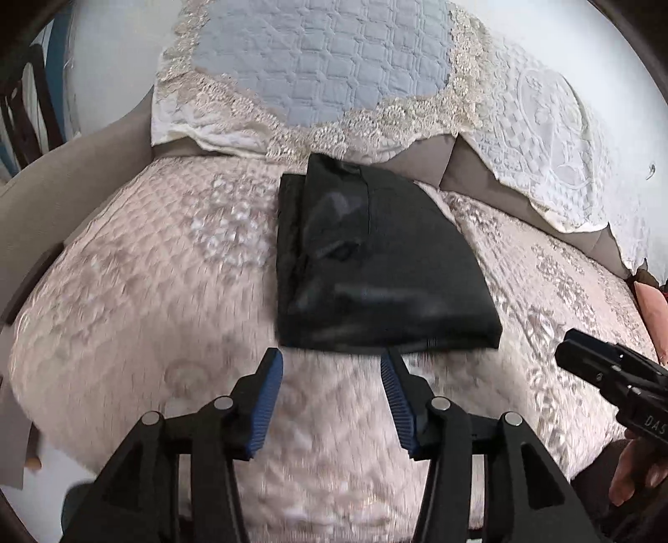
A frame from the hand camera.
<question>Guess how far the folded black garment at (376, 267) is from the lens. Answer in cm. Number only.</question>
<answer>18.2</answer>
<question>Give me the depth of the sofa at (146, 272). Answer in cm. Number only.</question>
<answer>21.3</answer>
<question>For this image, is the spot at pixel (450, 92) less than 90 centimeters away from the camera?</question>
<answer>Yes.</answer>
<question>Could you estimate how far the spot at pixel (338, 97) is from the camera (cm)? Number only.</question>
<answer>38.9</answer>
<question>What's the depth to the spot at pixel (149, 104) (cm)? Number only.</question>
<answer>36.8</answer>
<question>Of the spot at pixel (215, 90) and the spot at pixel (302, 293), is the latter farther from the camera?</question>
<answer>No.</answer>
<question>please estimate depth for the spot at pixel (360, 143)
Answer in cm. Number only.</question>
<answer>43.7</answer>
